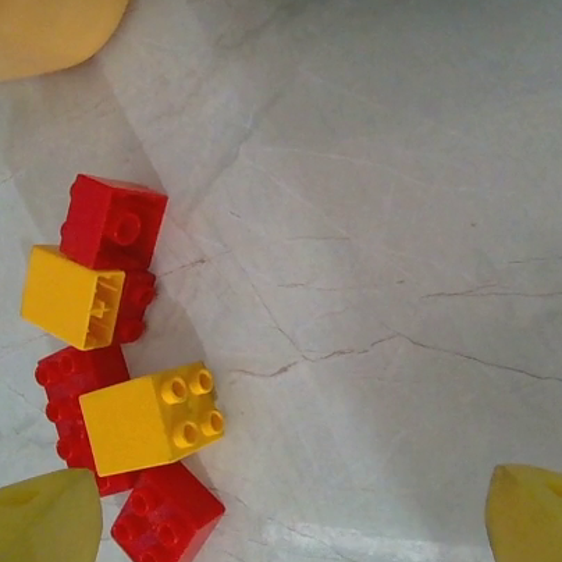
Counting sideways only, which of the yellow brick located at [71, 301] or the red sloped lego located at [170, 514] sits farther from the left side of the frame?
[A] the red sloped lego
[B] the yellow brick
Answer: A
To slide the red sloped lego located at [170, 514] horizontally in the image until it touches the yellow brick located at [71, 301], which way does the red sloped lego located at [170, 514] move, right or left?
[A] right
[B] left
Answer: B
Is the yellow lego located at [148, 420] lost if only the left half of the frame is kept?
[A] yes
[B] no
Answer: B
